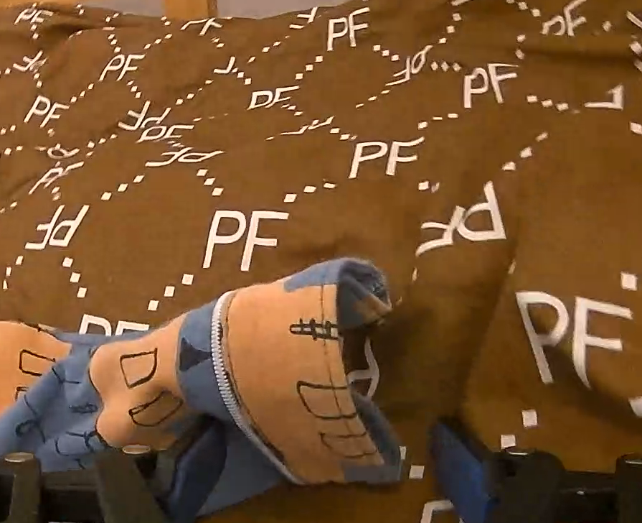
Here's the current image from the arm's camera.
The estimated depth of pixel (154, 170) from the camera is 10.1 inches.
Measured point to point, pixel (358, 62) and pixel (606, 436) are 11.2 inches apart.
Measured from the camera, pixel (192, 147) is 11.0 inches away.
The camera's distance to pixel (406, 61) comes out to 12.7 inches.
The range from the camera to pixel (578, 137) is 6.6 inches.
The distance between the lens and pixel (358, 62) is 13.2 inches.
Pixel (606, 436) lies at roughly 4.4 inches from the camera.
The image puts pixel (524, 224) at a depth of 6.1 inches.
